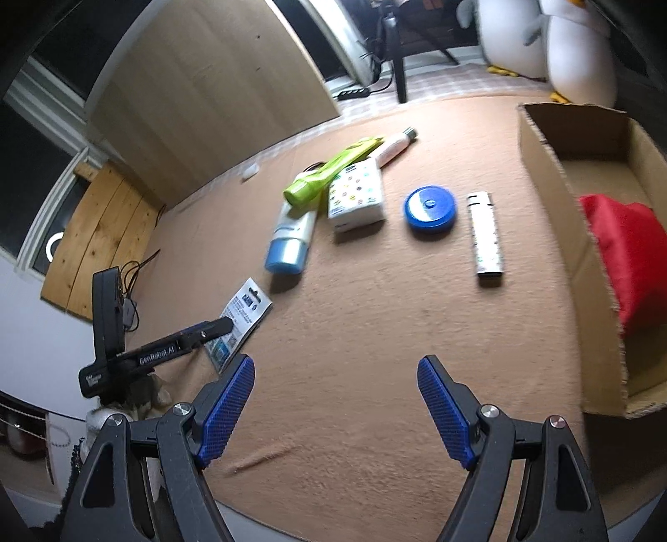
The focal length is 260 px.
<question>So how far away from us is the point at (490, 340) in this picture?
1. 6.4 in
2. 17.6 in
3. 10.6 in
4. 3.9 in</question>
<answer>1</answer>
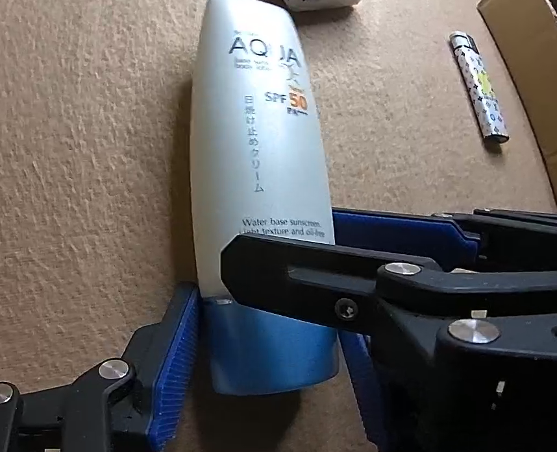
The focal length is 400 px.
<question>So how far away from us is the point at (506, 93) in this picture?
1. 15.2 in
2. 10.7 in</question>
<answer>2</answer>
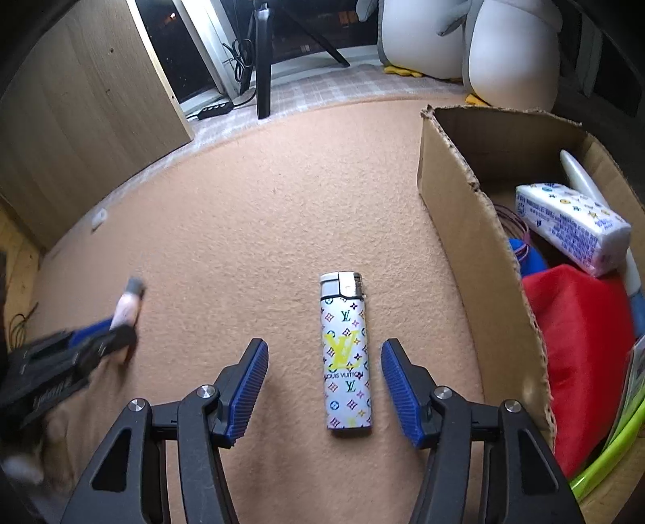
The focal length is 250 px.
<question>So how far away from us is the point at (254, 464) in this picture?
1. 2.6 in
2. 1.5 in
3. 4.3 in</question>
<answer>3</answer>
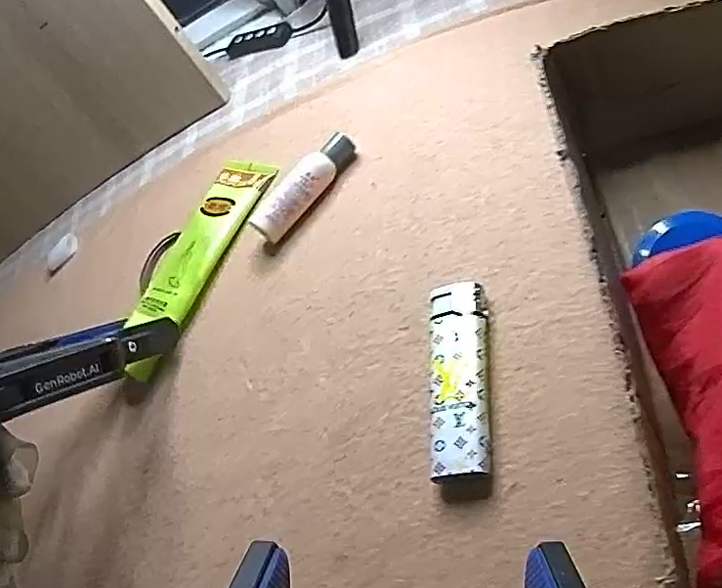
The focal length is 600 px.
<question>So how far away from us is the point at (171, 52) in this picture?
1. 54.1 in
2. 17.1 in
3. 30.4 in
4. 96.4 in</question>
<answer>2</answer>
